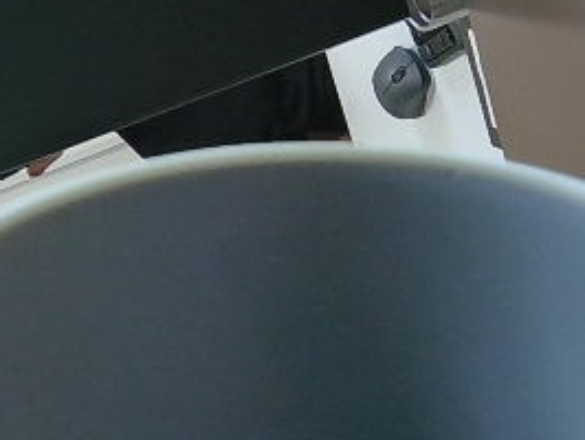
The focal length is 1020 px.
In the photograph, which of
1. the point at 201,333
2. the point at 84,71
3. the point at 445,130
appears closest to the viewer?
the point at 201,333

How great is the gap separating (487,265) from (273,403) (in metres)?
0.028

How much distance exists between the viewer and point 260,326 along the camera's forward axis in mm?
114

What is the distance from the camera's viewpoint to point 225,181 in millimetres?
109

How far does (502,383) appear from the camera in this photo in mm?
114

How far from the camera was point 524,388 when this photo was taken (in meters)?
0.113

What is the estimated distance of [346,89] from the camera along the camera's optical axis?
1348 mm

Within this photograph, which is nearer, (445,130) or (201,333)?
(201,333)

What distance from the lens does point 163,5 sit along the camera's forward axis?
636 mm

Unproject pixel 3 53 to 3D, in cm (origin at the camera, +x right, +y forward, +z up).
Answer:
(-17.9, 61.5, 10.3)

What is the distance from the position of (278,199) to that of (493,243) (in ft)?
0.078

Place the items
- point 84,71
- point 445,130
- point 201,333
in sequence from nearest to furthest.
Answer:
1. point 201,333
2. point 84,71
3. point 445,130

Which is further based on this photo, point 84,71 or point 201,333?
point 84,71

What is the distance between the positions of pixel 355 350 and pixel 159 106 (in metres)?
0.531

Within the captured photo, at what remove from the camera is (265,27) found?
0.648m

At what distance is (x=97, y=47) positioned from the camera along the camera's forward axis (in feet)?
2.057

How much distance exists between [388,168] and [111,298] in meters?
0.036

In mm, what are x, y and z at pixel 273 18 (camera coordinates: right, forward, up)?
(-12, 650, 129)

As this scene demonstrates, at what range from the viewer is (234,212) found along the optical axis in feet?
0.360

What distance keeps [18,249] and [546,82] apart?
0.551 m

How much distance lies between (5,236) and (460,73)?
36.20 inches

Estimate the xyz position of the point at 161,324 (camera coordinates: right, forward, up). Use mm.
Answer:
(-14, 110, -11)
